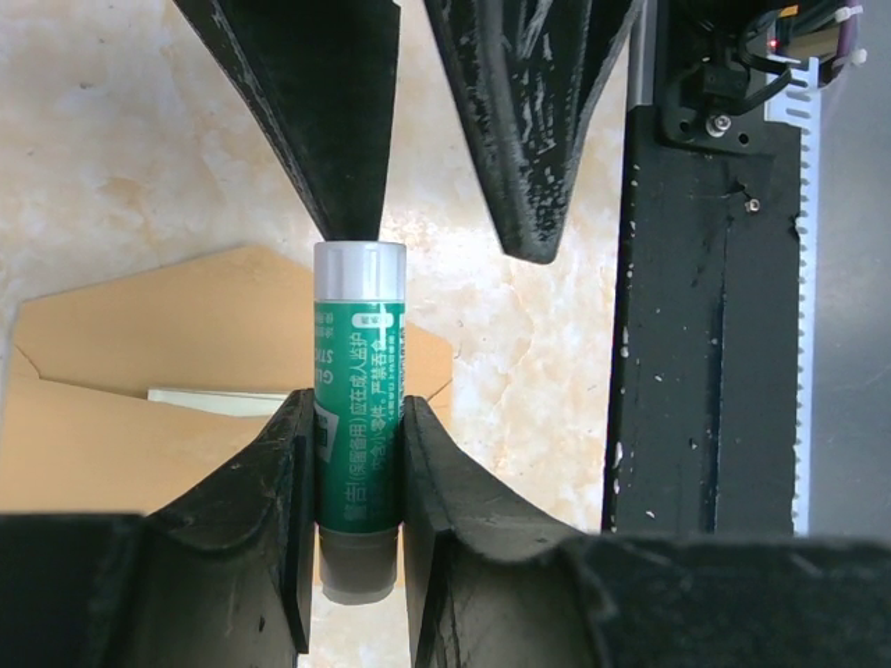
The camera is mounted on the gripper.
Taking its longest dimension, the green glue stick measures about 7.5 cm.
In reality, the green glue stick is 1.7 cm wide.
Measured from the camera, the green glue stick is 11.9 cm away.
